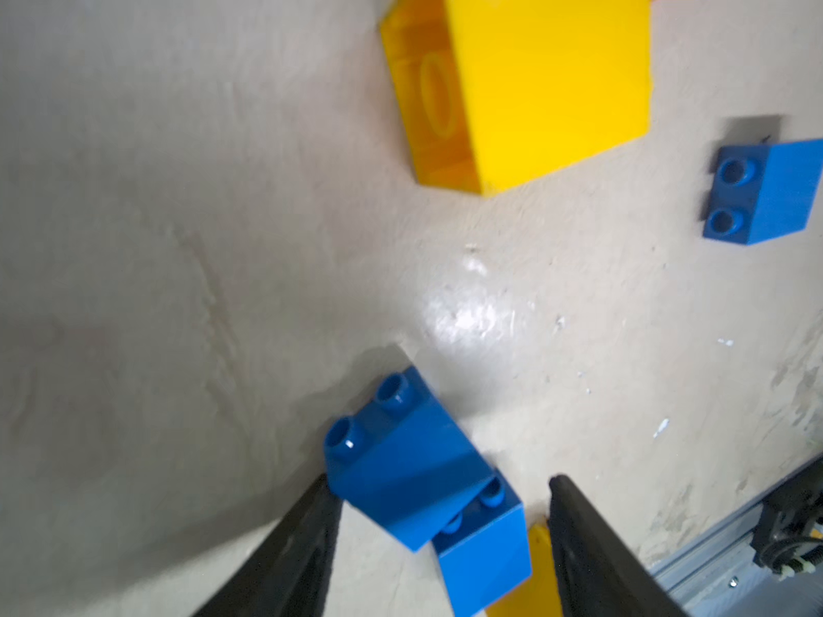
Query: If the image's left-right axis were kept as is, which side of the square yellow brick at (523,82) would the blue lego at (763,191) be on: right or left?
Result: right
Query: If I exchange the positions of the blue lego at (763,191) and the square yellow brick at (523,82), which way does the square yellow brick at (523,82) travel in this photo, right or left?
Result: right
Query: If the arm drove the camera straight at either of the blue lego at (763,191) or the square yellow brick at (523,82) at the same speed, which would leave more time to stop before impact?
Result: the blue lego
